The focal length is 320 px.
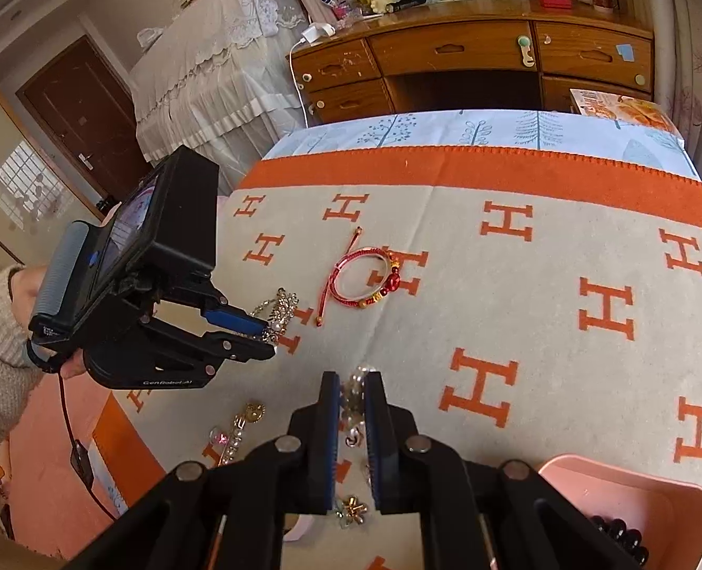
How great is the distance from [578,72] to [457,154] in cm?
65.0

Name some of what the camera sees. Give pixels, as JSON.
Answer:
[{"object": "tray", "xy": [665, 492]}]

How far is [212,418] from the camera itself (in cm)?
25.4

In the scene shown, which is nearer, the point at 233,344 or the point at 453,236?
the point at 233,344

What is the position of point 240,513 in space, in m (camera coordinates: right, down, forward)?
(-0.021, 0.043, 0.046)

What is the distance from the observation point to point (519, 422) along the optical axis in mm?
164

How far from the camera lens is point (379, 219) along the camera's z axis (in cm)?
31.5

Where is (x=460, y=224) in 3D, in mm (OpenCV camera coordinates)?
(97, -54, 271)

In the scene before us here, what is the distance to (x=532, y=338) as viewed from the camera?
190mm

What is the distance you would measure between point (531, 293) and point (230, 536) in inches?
9.06

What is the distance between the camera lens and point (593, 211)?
22.0 centimetres

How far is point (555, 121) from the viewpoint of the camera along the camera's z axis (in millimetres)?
309

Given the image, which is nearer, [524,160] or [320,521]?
[320,521]

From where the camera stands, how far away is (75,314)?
0.12 metres

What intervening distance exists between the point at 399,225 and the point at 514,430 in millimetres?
206

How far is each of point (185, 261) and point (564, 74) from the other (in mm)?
944

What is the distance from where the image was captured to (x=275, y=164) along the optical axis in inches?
19.43

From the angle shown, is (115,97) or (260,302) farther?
(115,97)
